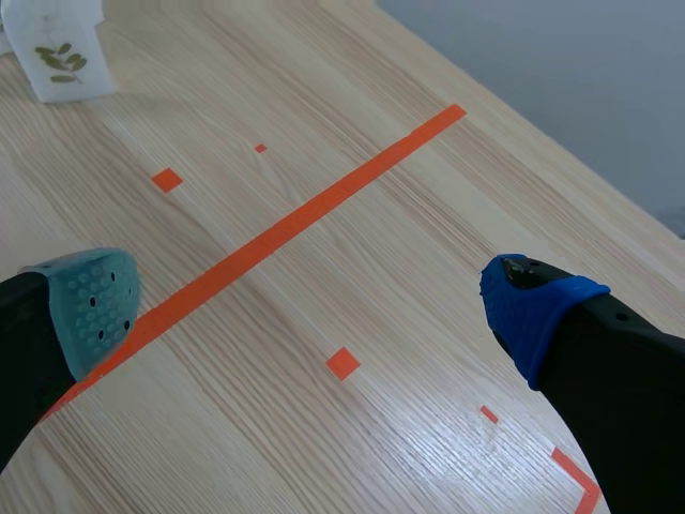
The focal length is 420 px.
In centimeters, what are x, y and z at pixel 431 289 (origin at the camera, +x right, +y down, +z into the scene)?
(7.3, 3.1, 37.1)

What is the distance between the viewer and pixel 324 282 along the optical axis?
0.351 meters

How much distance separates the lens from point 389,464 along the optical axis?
11.63 inches

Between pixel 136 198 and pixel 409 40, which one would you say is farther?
pixel 409 40

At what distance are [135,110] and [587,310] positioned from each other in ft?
1.389

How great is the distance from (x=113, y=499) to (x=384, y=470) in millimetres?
173

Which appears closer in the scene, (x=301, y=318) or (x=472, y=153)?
(x=301, y=318)

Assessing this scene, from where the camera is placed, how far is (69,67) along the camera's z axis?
350 mm

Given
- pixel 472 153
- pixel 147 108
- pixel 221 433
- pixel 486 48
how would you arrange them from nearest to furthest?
pixel 221 433, pixel 147 108, pixel 472 153, pixel 486 48

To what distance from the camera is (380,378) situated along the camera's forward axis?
323mm

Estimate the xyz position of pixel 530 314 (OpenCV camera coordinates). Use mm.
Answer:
(40, 13, 91)

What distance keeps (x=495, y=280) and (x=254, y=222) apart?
0.286m

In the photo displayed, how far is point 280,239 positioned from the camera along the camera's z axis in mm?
361

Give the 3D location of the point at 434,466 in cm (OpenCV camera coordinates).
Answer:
(6.2, 15.3, 30.1)

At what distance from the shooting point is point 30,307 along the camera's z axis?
0.269ft

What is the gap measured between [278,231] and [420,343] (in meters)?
0.152

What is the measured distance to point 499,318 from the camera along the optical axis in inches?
4.04

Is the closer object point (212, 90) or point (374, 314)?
point (374, 314)

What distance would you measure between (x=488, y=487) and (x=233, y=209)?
11.72 inches

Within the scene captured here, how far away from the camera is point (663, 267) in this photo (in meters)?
0.450

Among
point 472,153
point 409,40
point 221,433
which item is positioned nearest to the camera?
point 221,433

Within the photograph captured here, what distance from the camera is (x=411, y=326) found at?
0.350 meters

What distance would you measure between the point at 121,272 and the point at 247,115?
1.149ft
